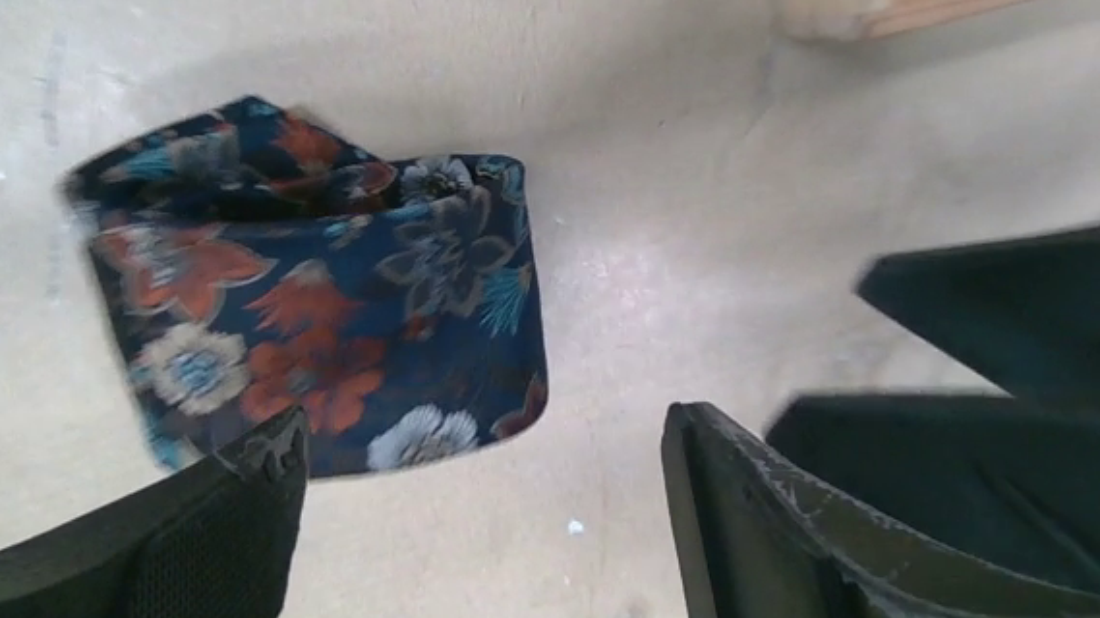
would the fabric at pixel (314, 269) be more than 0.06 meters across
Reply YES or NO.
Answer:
YES
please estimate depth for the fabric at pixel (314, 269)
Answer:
around 17.7 centimeters
